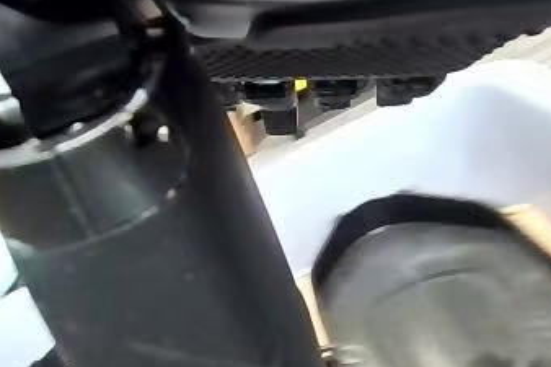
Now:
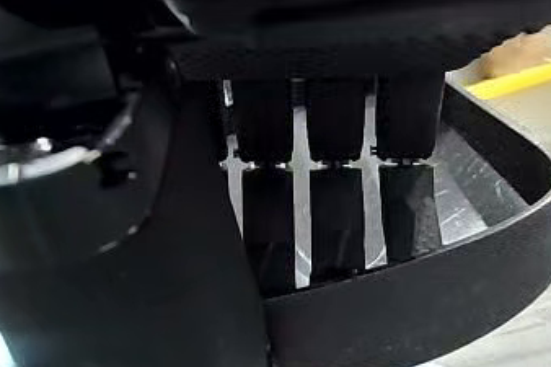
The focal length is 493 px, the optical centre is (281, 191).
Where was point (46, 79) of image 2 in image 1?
on the gripper
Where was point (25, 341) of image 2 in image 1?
on the gripper
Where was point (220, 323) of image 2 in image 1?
on the gripper
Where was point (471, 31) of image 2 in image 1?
on the gripper
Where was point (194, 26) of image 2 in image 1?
on the gripper
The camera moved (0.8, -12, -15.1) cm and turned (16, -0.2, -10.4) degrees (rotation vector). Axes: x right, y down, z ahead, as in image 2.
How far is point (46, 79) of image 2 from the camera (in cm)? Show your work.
Match in image 1: it moves with the camera, so can't triangulate
Estimated depth: about 6.1 cm
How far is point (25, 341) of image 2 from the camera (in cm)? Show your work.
Match in image 1: it moves with the camera, so can't triangulate
Estimated depth: about 6.7 cm
